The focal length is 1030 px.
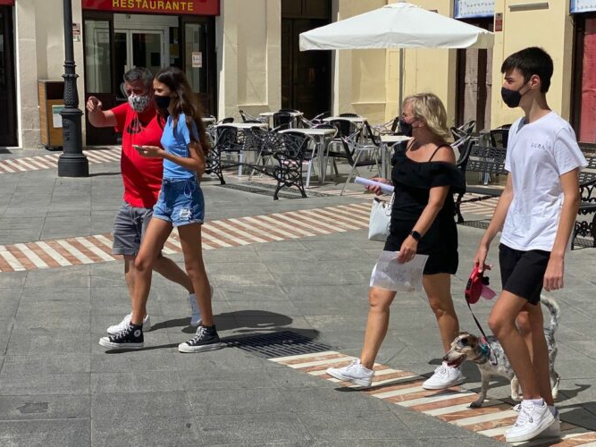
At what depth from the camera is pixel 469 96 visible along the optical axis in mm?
22311

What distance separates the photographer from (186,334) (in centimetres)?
700

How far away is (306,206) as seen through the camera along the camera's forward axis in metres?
12.9

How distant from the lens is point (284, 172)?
1381 cm

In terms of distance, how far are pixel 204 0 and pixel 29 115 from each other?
14.6 ft

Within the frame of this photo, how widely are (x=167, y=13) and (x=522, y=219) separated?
17360mm

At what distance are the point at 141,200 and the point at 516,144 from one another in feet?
9.20

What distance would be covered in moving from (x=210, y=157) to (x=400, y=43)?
3.32m

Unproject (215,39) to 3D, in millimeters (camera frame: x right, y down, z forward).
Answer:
(-1739, -3885, 21821)

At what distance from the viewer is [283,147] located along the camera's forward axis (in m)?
14.5

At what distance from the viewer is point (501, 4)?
20418mm

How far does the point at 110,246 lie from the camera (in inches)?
402

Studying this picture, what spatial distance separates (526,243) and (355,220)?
23.9 ft

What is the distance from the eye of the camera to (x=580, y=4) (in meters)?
19.0

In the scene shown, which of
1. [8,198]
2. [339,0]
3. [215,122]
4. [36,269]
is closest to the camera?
[36,269]

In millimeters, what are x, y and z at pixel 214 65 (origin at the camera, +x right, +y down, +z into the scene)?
(-1771, -3361, 21977)

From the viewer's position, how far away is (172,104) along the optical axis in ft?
20.8

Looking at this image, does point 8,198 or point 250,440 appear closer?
point 250,440

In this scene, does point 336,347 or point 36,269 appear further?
point 36,269

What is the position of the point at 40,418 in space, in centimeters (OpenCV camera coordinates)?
(-129, 98, 519)

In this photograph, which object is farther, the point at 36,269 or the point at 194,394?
the point at 36,269

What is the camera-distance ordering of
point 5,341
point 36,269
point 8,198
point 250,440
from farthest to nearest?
1. point 8,198
2. point 36,269
3. point 5,341
4. point 250,440

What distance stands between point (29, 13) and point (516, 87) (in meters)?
16.1
